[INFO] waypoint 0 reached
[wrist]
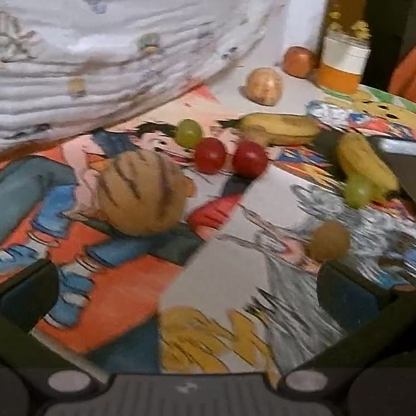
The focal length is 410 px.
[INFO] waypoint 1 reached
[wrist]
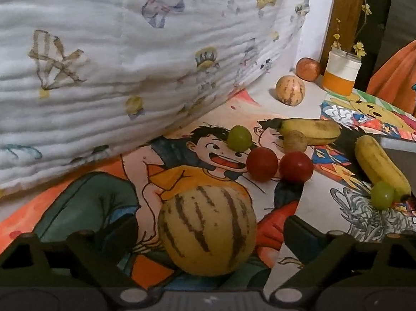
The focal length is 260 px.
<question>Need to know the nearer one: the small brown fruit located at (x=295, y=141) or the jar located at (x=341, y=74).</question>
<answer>The small brown fruit</answer>
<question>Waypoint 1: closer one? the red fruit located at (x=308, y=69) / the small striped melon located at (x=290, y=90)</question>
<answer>The small striped melon</answer>
